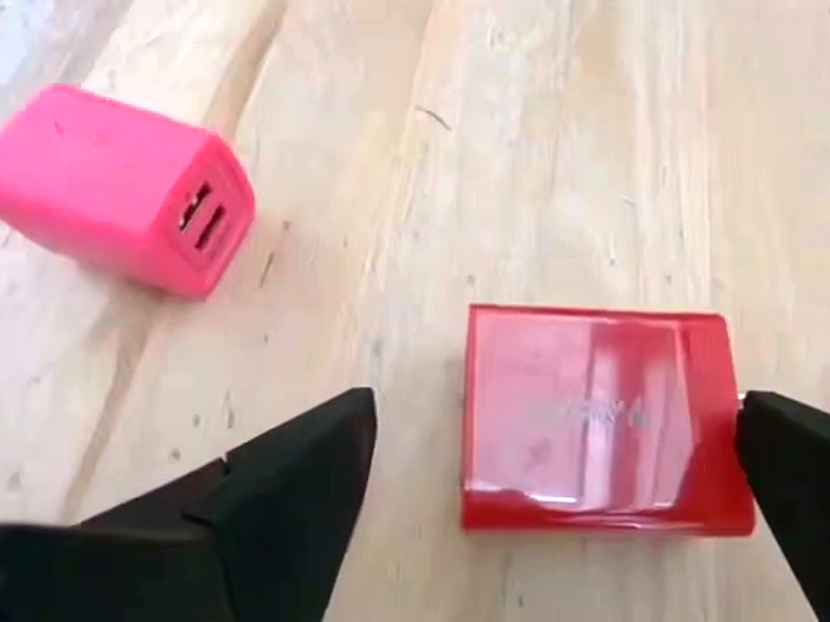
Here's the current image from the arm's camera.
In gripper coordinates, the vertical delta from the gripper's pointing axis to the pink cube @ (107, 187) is four centimetres up.
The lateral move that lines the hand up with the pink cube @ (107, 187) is nine centimetres left.
